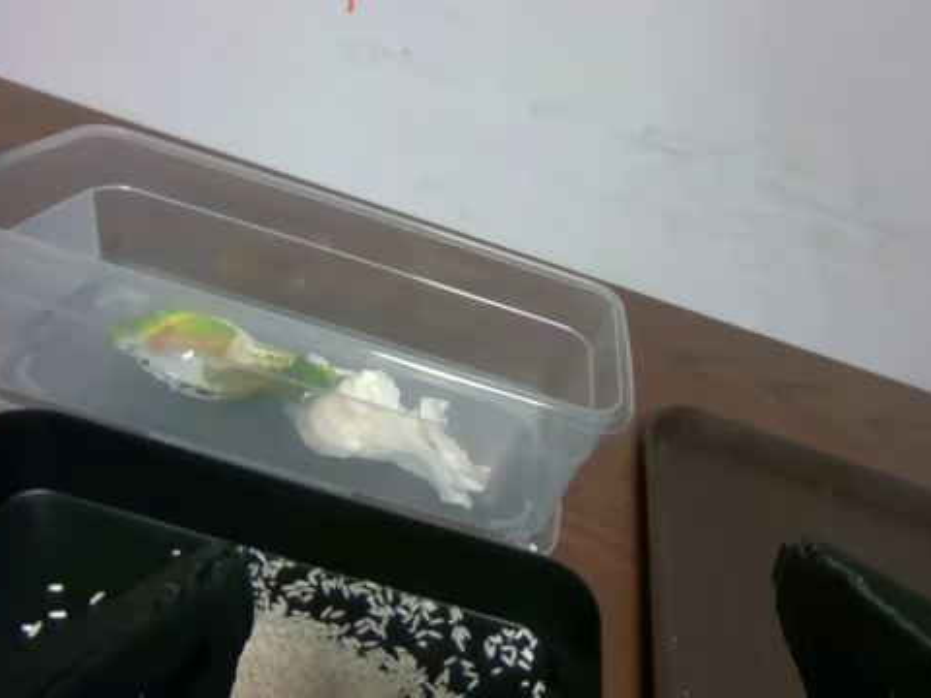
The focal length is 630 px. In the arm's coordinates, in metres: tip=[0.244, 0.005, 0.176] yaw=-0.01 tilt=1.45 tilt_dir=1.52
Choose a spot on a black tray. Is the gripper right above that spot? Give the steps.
Black tray: pixel (26, 452)
Spot straight below the gripper: below the picture
Gap right in the picture ≈ -0.159 m
Gap up in the picture ≈ 0.132 m
Picture right, in the arm's axes = (cos(yaw), sin(yaw)) = (cos(-0.01), sin(-0.01)) = (1.000, -0.010)
Picture up, in the arm's axes = (-sin(yaw), cos(yaw)) = (0.010, 1.000)
Move = gap right × picture right + gap up × picture up = -0.159 × (1.000, -0.010) + 0.132 × (0.010, 1.000) = (-0.158, 0.134) m
Target = tip + move = (0.244, 0.005) + (-0.158, 0.134) = (0.086, 0.139) m
Length of the move = √((-0.158)² + 0.134²) = 0.207 m
Lined up (within 0.02 m)? 0.207 ≥ 0.02, so no
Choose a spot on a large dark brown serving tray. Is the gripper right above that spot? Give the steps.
Large dark brown serving tray: pixel (745, 491)
Spot straight below the gripper: below the picture
Gap right in the picture ≈ 0.226 m
Gap up in the picture ≈ 0.239 m
Picture right, in the arm's axes = (cos(yaw), sin(yaw)) = (cos(-0.01), sin(-0.01)) = (1.000, -0.010)
Picture up, in the arm's axes = (-sin(yaw), cos(yaw)) = (0.010, 1.000)
Move = gap right × picture right + gap up × picture up = 0.226 × (1.000, -0.010) + 0.239 × (0.010, 1.000) = (0.228, 0.237) m
Target = tip + move = (0.244, 0.005) + (0.228, 0.237) = (0.472, 0.242) m
Length of the move = √(0.228² + 0.237²) = 0.329 m
Lined up (within 0.02 m)? 0.329 ≥ 0.02, so no
